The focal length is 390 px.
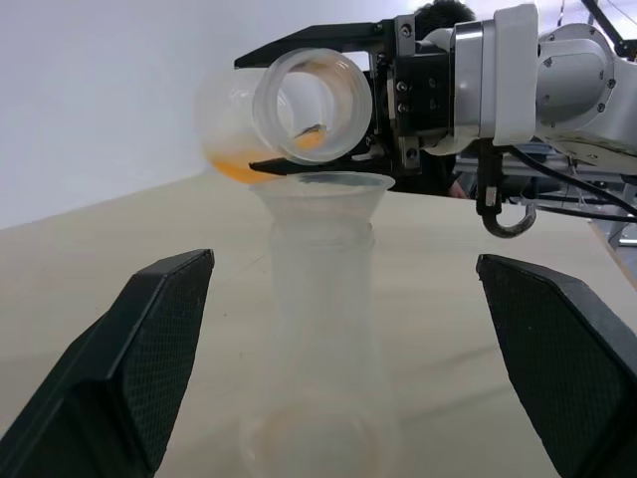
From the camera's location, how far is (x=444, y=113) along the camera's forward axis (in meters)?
0.177

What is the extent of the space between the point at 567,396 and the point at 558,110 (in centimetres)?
19.6

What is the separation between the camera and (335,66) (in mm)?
174

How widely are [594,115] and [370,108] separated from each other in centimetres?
13.2

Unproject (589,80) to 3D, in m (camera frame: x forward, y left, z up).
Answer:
(0.202, -0.142, 0.085)

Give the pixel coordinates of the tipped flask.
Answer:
(290,114)

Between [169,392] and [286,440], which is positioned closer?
[169,392]

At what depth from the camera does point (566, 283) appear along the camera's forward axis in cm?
7.4

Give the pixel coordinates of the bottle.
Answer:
(320, 330)

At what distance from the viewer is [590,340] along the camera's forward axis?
62 mm

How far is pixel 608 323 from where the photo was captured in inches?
2.52

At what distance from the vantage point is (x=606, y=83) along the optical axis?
20.6 cm

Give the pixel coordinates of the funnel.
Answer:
[323, 194]

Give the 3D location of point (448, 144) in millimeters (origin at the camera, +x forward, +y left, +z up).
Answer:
(193, -64, 48)

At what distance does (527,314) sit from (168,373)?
0.072 metres

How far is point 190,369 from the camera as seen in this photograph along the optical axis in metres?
0.084

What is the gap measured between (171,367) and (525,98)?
175 mm

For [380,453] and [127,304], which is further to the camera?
[380,453]

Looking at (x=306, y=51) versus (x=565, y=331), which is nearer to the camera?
(x=565, y=331)

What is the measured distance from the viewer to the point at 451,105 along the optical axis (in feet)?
0.577
